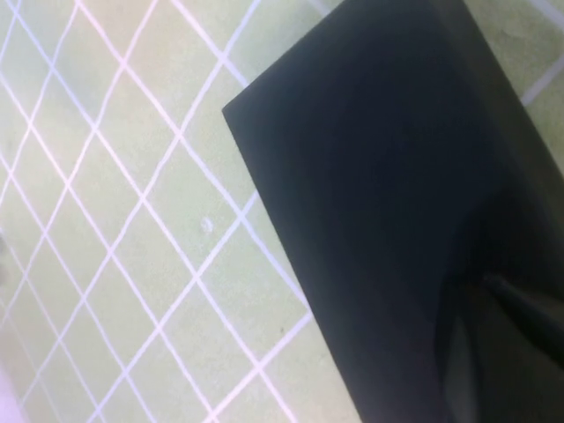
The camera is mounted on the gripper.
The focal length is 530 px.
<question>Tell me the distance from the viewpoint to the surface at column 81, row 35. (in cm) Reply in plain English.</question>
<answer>Seen from the camera, the surface at column 81, row 35 lies at a depth of 27.9 cm.</answer>
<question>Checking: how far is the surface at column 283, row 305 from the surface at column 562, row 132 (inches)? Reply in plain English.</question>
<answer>The vector from the surface at column 283, row 305 to the surface at column 562, row 132 has a length of 4.8 in.</answer>
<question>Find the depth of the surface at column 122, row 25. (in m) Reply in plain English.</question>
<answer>From the viewpoint of this photo, the surface at column 122, row 25 is 0.260 m away.</answer>
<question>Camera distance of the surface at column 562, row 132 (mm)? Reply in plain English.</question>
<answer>The surface at column 562, row 132 is at a depth of 142 mm.</answer>
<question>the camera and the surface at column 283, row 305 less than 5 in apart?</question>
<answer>no</answer>
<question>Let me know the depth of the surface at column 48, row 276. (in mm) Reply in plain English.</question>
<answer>Along the camera's viewing axis, the surface at column 48, row 276 is 333 mm out.</answer>
